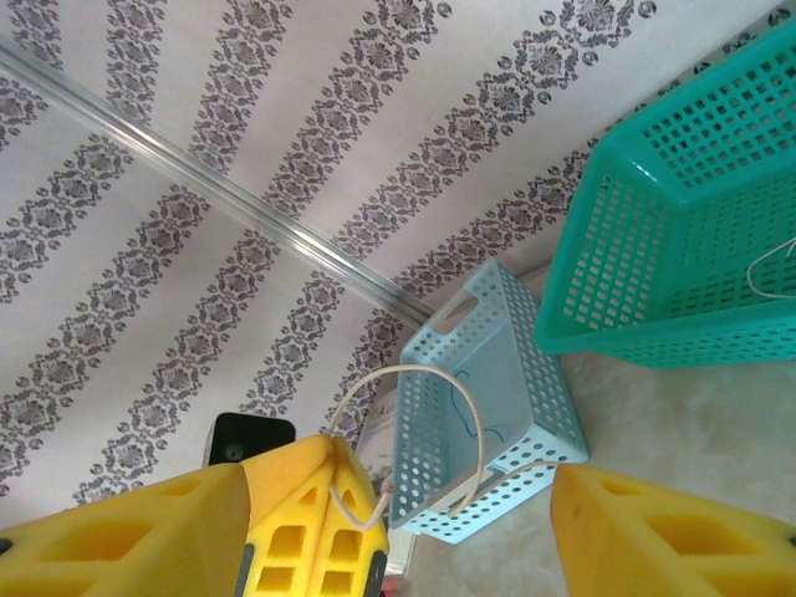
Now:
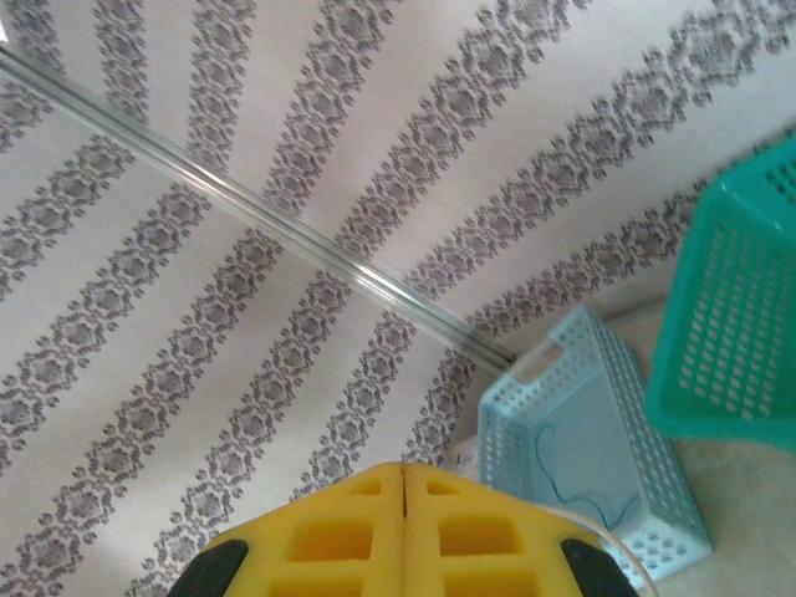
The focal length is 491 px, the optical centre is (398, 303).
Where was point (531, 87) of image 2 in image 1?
[442, 42]
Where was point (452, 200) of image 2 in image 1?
[374, 156]
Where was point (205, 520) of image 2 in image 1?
[128, 471]
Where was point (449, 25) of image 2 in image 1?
out of view
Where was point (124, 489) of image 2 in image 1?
[40, 441]
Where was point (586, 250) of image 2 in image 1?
[498, 206]
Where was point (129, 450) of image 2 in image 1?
[45, 403]
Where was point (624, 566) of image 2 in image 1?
[515, 477]
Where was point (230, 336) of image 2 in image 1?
[154, 291]
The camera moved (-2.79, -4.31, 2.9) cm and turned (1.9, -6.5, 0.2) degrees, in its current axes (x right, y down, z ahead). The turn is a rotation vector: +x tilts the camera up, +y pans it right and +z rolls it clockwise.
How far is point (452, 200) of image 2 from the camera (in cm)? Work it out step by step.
Same point in image 1: (374, 156)
Lens distortion: small
Corrected for the turn = (374, 156) rotated by (-1.9, 6.5, -0.2) degrees = (429, 173)
Parallax in y = 173 - 200 = -27 px
Pixels from centre = 173 - 303 = -130 px
Depth = (focal length · move down - pixels from centre · move ahead) / parallax = (491 · (-4.31) - (-130) · 2.9) / (-27) = (-2116.21 - (-377)) / (-27) = -1739.21 / (-27) = 64.4 cm
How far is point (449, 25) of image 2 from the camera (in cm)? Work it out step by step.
Same point in image 1: out of view, so can't triangulate
Depth by eye ≈ 45.0 cm
